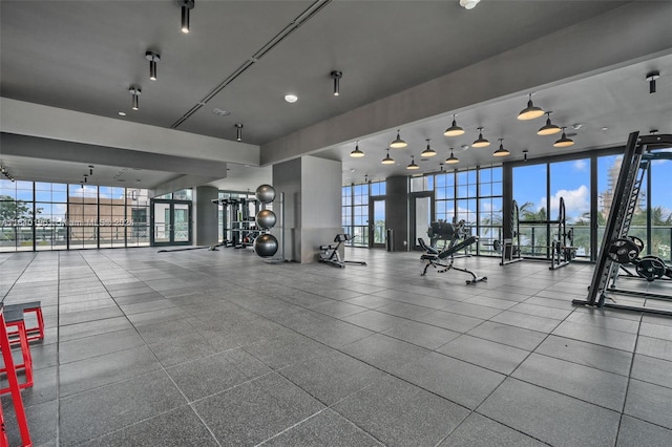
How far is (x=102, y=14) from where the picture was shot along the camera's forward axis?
132 inches

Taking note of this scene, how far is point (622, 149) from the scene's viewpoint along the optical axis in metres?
8.42

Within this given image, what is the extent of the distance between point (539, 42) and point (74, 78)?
263 inches

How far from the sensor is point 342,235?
8781 millimetres

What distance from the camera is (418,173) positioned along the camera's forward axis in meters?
12.7

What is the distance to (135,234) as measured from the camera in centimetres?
1593

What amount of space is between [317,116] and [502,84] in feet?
12.4

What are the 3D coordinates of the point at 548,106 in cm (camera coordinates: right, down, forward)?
(387, -213, 563)

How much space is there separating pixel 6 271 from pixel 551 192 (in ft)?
49.5

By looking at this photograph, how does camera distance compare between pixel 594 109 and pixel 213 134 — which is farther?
pixel 213 134

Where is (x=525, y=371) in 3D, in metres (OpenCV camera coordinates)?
(1.45, 1.14, 2.37)

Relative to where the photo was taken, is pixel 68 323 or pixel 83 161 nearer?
pixel 68 323

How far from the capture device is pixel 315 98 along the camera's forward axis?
5742 mm

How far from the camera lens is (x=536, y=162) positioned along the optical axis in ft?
32.2

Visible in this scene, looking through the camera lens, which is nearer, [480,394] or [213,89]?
[480,394]

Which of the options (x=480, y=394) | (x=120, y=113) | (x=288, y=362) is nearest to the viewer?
(x=480, y=394)

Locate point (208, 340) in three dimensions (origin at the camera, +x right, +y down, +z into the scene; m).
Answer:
(-1.24, 1.13, 2.99)

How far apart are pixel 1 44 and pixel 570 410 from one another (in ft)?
22.5

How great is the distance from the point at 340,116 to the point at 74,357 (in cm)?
582

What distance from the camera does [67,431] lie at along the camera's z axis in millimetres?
1707

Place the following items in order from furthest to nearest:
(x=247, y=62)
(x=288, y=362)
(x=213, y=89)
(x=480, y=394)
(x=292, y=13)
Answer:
(x=213, y=89), (x=247, y=62), (x=292, y=13), (x=288, y=362), (x=480, y=394)

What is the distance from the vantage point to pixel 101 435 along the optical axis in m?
1.67

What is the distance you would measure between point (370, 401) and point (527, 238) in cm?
1033
